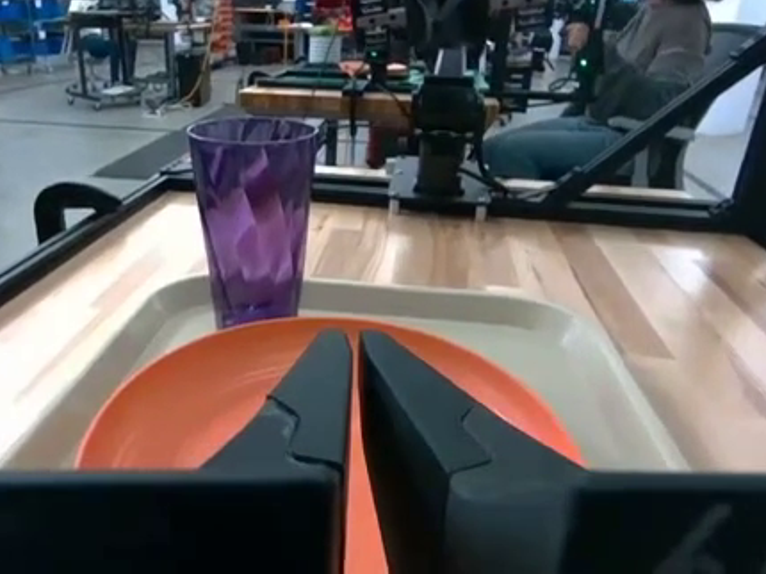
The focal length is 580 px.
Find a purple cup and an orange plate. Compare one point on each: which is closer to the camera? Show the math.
Purple cup: at (252, 152), depth: about 36.0 cm
Orange plate: at (189, 401), depth: about 32.3 cm
Comparison: 32.3 < 36.0
Answer: orange plate
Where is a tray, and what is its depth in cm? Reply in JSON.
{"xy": [549, 348], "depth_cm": 43.7}
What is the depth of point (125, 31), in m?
5.23
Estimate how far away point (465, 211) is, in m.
0.71
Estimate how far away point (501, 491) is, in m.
0.05
